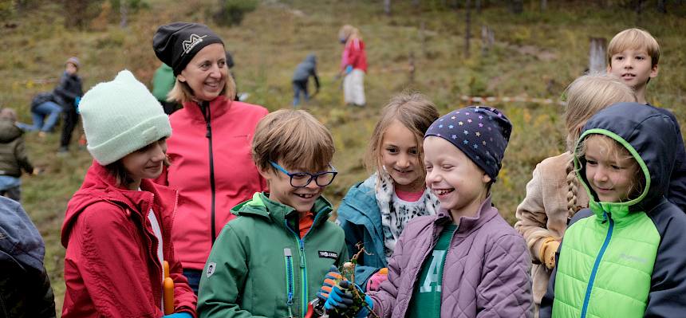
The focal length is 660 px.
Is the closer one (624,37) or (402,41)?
(624,37)

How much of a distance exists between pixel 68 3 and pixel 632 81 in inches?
994

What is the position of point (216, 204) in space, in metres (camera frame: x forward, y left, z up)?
(3.50, 0.67, -0.24)

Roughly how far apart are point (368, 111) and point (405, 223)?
40.2ft

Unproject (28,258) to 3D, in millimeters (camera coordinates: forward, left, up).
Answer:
(2348, 1120, -355)

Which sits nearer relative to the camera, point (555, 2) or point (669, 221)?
point (669, 221)

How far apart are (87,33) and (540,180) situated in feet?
79.6

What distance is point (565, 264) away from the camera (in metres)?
2.67

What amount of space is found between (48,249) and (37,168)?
4.52 metres

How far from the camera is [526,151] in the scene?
9.26 metres

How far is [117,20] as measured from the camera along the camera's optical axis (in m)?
26.2

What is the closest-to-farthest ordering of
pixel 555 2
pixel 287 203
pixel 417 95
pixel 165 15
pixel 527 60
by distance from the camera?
pixel 287 203 < pixel 417 95 < pixel 527 60 < pixel 165 15 < pixel 555 2

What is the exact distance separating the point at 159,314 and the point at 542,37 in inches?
844

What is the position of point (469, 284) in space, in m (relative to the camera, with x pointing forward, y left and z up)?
(2.47, -0.47, -0.47)

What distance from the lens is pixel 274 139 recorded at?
9.43ft

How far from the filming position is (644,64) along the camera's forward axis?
398cm

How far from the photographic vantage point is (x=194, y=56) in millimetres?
3701

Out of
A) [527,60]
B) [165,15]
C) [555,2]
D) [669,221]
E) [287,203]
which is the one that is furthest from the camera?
[555,2]

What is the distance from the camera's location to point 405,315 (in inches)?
103

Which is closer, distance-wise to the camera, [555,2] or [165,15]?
[165,15]

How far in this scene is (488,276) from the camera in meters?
2.42

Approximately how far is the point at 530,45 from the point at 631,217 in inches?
807

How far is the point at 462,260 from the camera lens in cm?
254
